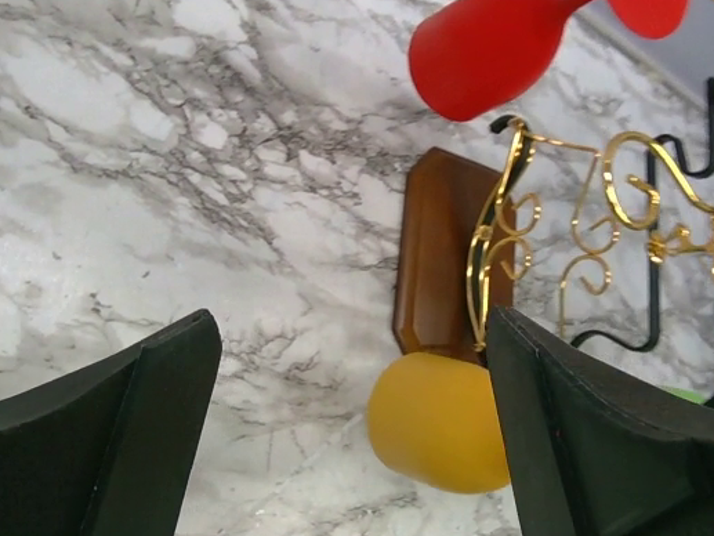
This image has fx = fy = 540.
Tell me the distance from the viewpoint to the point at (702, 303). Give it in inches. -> 29.3 inches.
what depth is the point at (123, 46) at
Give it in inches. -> 15.3 inches.
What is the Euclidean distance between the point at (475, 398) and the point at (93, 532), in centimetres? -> 24.2 centimetres.
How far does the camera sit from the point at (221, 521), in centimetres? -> 38.4 centimetres.
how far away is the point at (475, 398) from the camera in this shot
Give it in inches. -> 11.8 inches.
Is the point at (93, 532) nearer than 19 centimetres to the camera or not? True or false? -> True.
